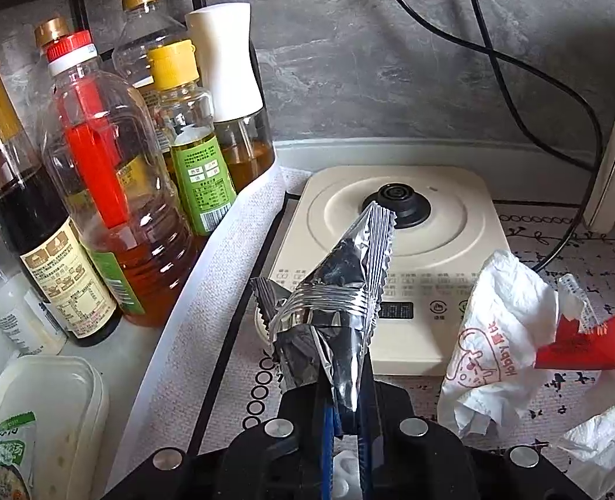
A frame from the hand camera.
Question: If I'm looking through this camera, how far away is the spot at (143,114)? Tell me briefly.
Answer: 20.5 cm, roughly.

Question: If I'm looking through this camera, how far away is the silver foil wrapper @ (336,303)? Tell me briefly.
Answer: 10.2 cm, roughly.

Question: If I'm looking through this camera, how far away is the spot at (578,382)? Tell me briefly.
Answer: 16.5 cm, roughly.

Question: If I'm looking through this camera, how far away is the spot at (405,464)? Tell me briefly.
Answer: 6.6 cm, roughly.

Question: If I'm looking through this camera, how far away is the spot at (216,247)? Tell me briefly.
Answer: 27.1 cm, roughly.

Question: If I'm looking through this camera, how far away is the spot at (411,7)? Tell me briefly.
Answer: 25.9 cm, roughly.

